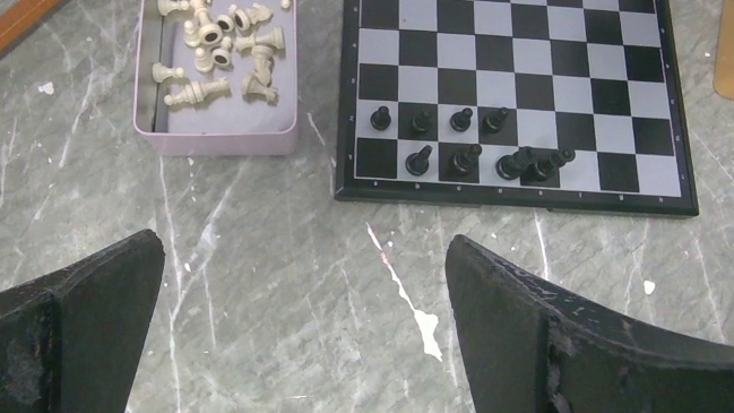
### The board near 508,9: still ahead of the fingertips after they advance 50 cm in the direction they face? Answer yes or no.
No.

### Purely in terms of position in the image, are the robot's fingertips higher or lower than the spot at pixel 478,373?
Higher.

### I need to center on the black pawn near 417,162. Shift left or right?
right

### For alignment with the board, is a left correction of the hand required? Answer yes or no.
No.

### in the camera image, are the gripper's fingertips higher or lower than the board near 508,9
Lower.

